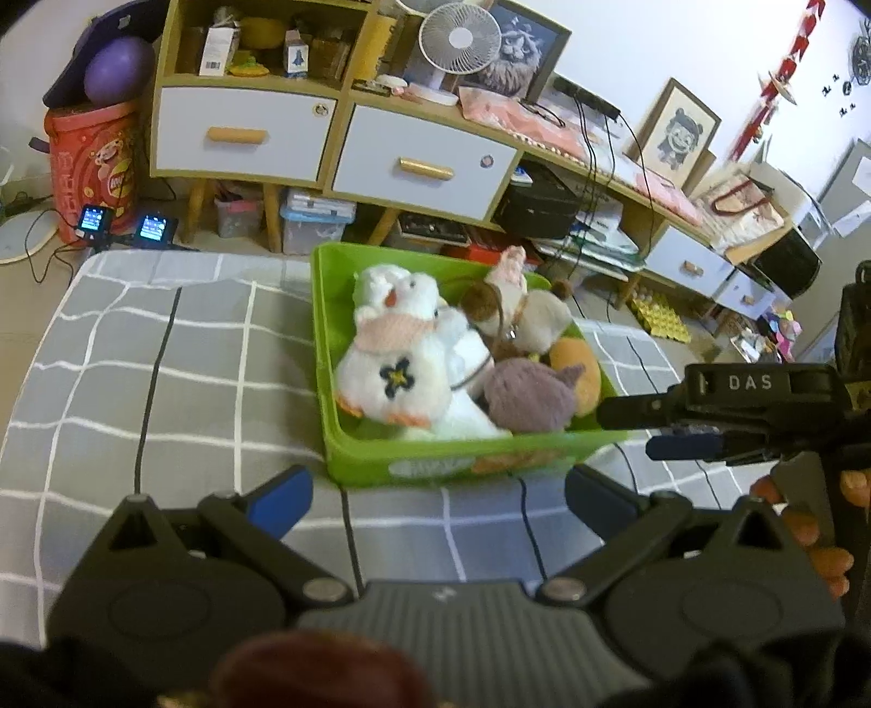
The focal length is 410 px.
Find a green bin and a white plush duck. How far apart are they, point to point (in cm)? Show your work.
Green bin: pixel (355, 463), depth: about 21.7 cm
White plush duck: pixel (391, 377), depth: about 22.4 cm
Gap across the image: about 5.2 cm
Depth gap = 22.4 - 21.7 = 0.7 cm
Total distance = sqrt(gap across the image^2 + depth gap^2) = sqrt(5.2^2 + 0.7^2) = 5.2 cm
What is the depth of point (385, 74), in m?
0.767
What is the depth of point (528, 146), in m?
0.783
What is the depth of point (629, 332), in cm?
56.6
